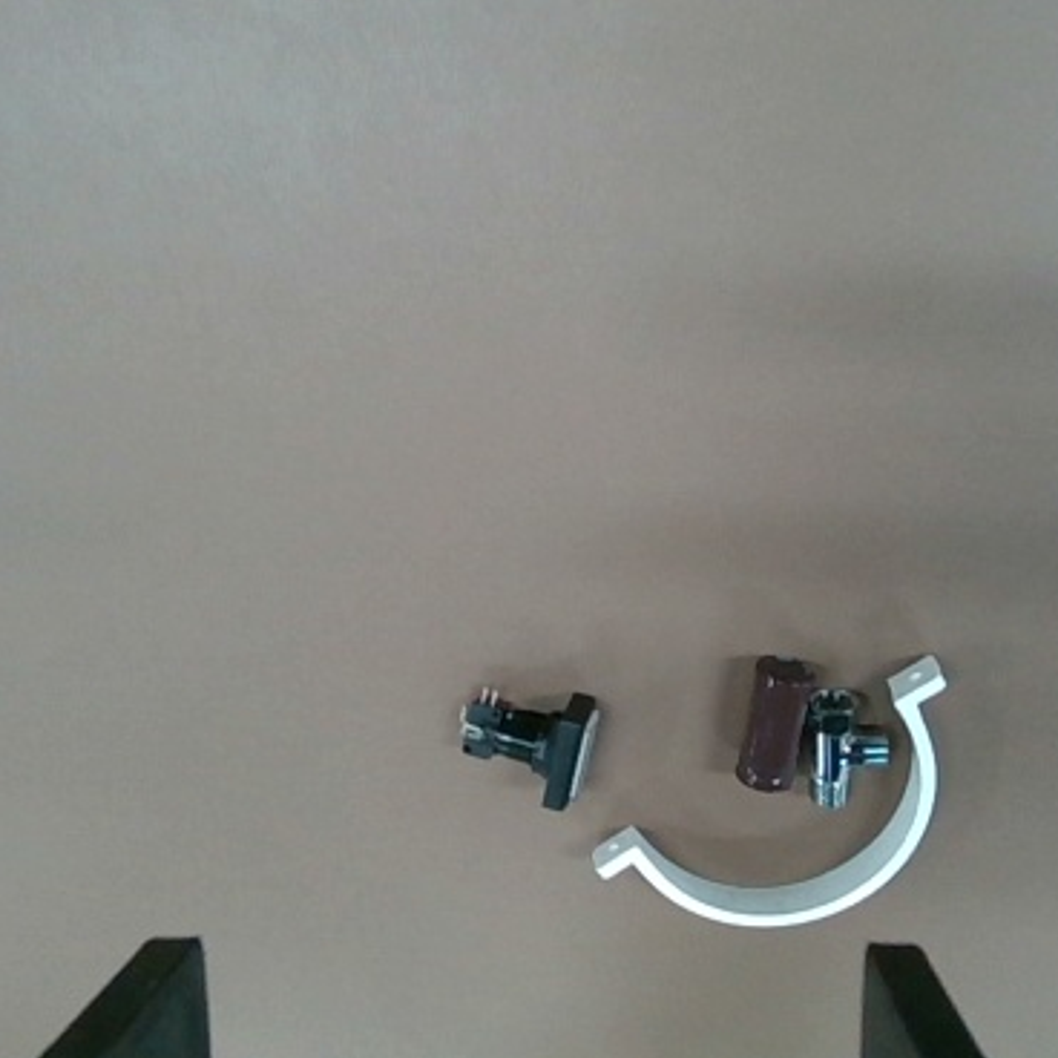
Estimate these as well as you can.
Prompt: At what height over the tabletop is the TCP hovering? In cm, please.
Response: 37.5

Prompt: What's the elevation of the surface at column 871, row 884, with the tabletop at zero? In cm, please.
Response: 2.3

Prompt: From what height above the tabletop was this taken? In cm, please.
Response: 50.8

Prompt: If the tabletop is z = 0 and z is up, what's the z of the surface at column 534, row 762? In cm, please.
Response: 2.1

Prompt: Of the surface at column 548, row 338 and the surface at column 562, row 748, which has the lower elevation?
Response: surface at column 548, row 338

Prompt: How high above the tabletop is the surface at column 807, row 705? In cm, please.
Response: 1.6

